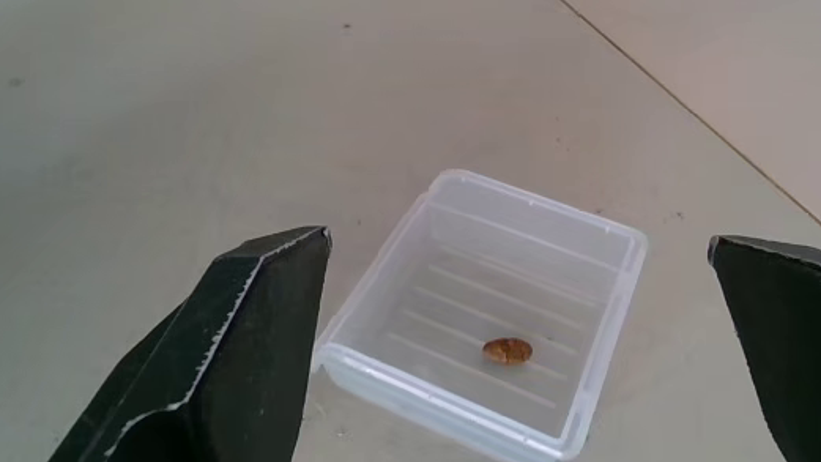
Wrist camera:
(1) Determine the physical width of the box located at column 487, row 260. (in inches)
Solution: approximately 4.0 in
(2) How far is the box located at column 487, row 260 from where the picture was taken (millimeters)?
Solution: approximately 300 mm
